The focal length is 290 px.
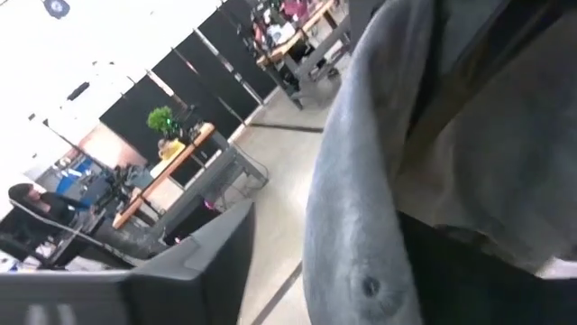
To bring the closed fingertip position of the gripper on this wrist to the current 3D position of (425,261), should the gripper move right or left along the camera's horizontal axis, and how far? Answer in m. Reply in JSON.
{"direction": "right", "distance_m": 0.023}

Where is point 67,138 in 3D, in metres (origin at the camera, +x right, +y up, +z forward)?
(-2.542, 0.302, 3.284)

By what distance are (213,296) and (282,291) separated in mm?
1951

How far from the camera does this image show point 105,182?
2.93 meters

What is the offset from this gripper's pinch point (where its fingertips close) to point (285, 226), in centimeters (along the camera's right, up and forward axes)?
(-5.1, -46.7, 222.3)

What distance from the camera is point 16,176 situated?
11.401 feet

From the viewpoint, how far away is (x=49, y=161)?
3.60 m

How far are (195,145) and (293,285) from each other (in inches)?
61.94

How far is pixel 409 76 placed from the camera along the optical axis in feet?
0.24

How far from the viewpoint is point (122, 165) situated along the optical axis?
3.07 meters

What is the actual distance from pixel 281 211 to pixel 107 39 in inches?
126.53

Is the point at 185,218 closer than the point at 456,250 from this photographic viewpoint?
No

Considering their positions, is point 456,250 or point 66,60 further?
point 66,60

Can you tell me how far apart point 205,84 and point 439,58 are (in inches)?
199.07

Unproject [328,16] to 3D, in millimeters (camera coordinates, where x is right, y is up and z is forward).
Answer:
(480, 1863, 3646)

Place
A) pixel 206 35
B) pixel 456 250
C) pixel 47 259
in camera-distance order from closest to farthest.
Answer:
pixel 456 250, pixel 47 259, pixel 206 35

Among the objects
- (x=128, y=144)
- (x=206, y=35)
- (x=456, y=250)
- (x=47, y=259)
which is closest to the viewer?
(x=456, y=250)

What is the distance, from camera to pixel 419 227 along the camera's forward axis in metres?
0.08

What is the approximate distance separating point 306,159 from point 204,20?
2.98m

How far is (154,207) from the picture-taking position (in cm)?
300.4

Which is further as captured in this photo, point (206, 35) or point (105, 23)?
point (206, 35)

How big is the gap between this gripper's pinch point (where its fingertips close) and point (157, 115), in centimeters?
277.5

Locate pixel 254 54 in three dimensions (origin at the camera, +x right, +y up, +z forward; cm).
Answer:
(-46.2, 142.7, 376.3)

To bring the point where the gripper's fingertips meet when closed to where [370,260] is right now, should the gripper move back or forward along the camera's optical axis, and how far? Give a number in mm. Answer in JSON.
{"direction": "back", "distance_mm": 45}

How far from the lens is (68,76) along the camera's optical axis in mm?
3511

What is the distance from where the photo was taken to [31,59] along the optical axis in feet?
10.90

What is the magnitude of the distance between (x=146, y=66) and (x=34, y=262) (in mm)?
2710
